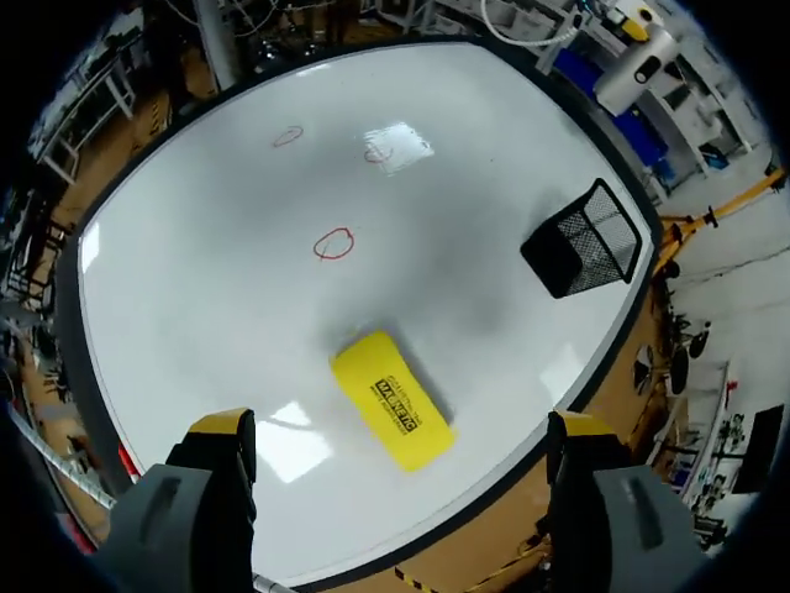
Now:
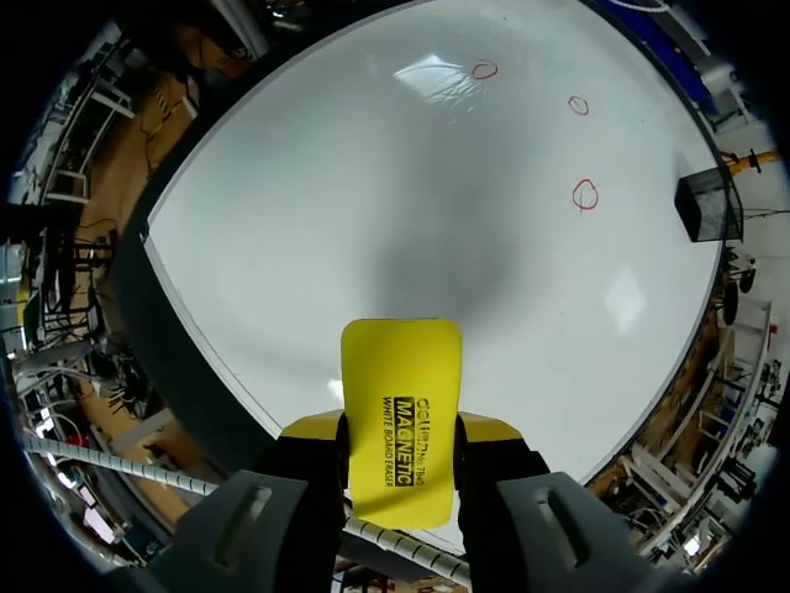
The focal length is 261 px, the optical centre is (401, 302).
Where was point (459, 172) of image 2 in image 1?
[219, 230]
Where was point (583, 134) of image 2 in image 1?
[364, 182]
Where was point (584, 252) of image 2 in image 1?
[311, 303]
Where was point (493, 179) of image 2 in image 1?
[239, 235]
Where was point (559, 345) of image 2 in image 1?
[271, 391]
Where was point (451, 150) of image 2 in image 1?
[221, 212]
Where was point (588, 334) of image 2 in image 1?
[308, 389]
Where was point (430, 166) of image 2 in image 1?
[204, 225]
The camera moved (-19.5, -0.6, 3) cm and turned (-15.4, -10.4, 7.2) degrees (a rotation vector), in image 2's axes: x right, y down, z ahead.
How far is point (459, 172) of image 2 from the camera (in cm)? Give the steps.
Same point in image 1: (219, 230)
Lens distortion: too large to triangulate
Estimated depth: about 17.7 cm
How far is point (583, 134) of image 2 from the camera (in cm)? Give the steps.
Same point in image 1: (364, 182)
Lens distortion: too large to triangulate
Estimated depth: about 16.9 cm
